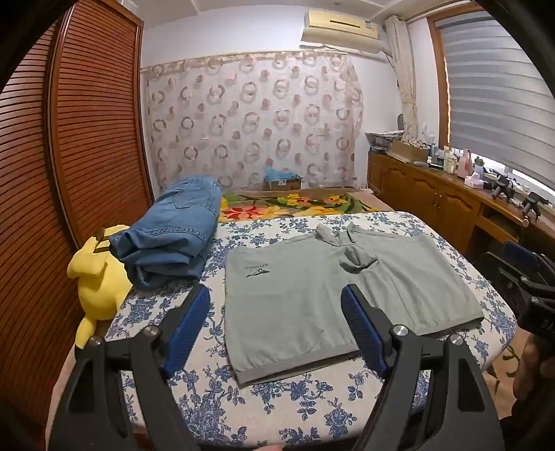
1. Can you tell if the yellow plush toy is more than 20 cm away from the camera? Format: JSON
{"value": true}
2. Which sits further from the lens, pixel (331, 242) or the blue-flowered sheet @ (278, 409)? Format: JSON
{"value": "pixel (331, 242)"}
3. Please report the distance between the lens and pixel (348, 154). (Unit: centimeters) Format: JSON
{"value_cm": 209.4}
